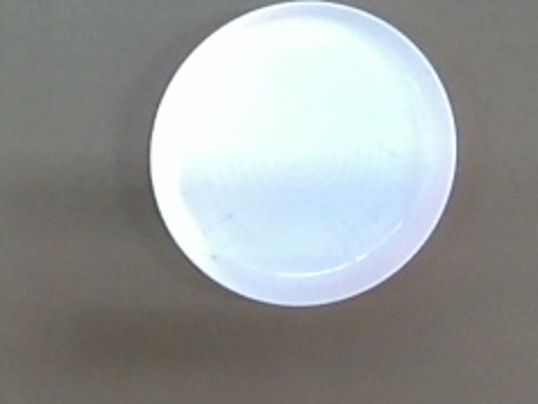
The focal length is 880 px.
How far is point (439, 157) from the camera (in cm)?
54.1
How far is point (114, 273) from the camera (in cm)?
56.6
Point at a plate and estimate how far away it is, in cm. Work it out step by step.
Pixel: (300, 153)
Opposite edges: (150, 153), (455, 153)
Apparent span = 455 − 150 = 305 px
True span ≈ 18.6 cm
Depth = focal length × true span / apparent span = 880 × 18.6 / 305 = 53.7 cm
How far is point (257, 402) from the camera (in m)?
0.592
